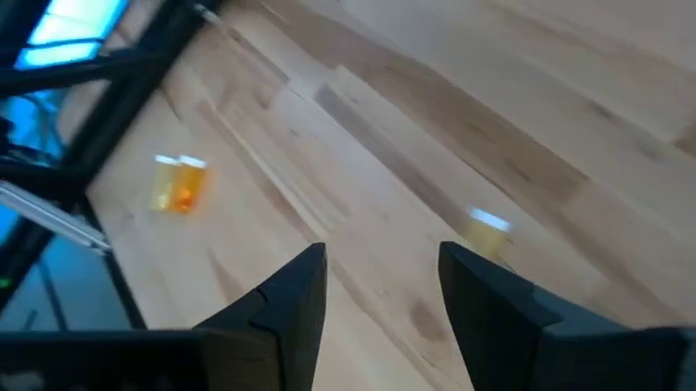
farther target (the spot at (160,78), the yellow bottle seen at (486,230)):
The spot at (160,78)
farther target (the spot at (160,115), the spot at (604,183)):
The spot at (160,115)
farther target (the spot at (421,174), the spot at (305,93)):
The spot at (305,93)
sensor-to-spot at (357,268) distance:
12 in
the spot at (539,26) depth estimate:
10 in
